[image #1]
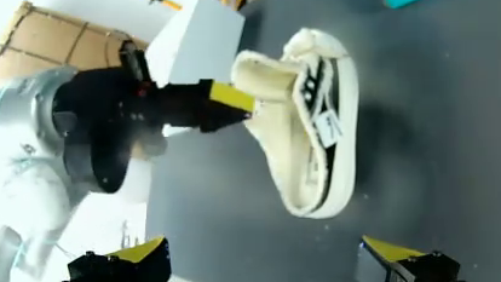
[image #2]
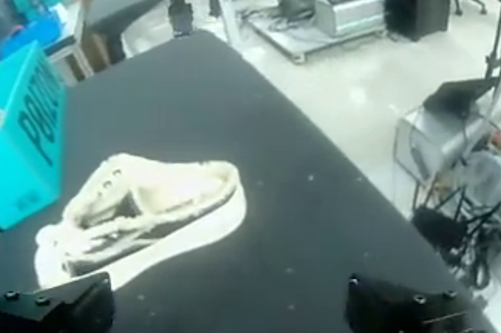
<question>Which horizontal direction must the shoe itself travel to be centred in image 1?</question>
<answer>Left.</answer>
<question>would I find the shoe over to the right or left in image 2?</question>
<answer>Left.</answer>
